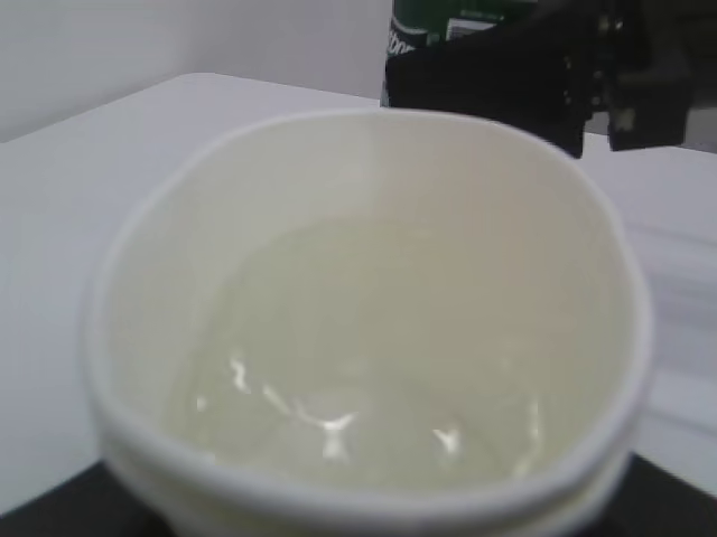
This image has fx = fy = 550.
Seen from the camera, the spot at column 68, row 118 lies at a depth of 17.9 inches.
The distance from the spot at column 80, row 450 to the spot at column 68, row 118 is 14.0 inches.
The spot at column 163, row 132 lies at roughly 16.6 inches from the camera.
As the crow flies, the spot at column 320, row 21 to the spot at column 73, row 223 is 16.0 inches.
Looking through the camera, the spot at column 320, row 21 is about 24.1 inches away.
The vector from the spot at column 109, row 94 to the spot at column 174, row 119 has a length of 3.4 inches.
